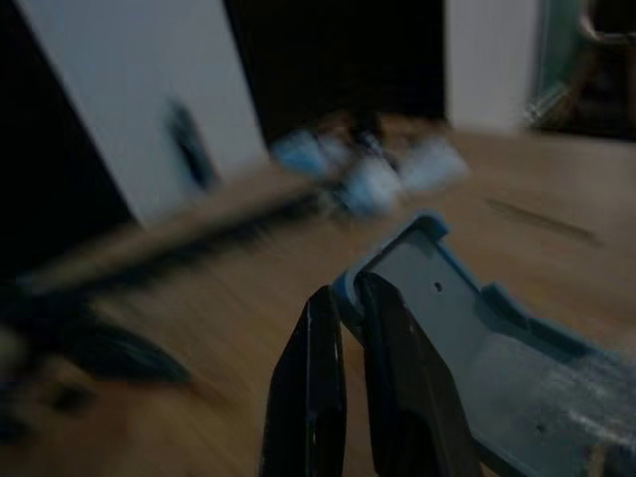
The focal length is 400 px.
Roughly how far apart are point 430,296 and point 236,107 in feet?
2.72

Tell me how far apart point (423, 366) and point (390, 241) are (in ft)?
0.30

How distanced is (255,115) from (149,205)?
31.0 cm

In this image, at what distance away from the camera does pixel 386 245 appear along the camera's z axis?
153 mm

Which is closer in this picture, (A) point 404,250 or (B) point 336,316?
(B) point 336,316

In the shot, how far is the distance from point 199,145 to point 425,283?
789 mm

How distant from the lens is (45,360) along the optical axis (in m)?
0.27

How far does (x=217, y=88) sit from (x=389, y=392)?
88.5cm

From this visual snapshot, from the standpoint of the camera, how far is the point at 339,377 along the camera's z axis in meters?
0.07

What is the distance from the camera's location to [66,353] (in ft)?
0.87

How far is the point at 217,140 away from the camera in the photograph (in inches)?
34.82

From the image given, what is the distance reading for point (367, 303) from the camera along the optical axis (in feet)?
0.31

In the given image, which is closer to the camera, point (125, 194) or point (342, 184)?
point (342, 184)

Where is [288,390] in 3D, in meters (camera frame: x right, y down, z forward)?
(-0.005, 0.027, 0.071)

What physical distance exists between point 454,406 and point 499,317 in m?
0.10

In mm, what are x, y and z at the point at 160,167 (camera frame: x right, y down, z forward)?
(-320, -134, 820)

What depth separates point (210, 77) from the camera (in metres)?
0.84

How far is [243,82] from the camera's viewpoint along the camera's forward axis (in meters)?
0.89

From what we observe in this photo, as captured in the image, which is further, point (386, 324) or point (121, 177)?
point (121, 177)

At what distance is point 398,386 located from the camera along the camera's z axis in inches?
2.66

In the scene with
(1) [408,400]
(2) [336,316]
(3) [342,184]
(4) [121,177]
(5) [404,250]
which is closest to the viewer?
(1) [408,400]

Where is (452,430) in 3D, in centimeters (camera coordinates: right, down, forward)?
(2.2, 3.2, 6.6)

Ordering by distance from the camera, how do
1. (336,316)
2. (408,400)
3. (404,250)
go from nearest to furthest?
(408,400) → (336,316) → (404,250)
